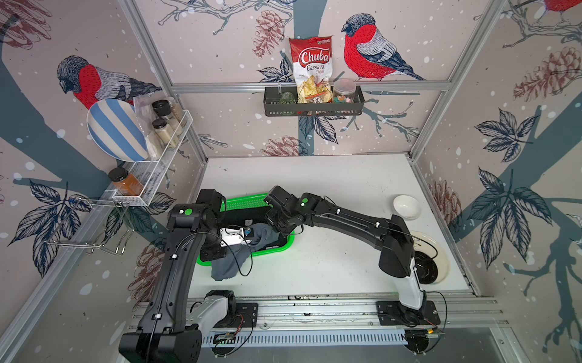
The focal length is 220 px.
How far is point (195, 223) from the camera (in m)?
0.461
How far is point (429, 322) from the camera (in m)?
0.709
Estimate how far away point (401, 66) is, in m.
0.920
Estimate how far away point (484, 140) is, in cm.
80.4
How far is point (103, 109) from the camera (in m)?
0.657
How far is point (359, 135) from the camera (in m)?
1.211
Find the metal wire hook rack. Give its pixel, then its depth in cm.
(89, 223), 56.9 cm
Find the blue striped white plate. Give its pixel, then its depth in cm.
(115, 127), 67.8 cm
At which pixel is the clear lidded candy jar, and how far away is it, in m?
(344, 89), 0.833 m
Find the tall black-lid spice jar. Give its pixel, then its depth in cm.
(162, 107), 79.3 cm
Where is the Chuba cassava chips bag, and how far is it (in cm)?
(312, 57), 79.8 cm
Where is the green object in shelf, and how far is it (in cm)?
(287, 99), 96.2 cm
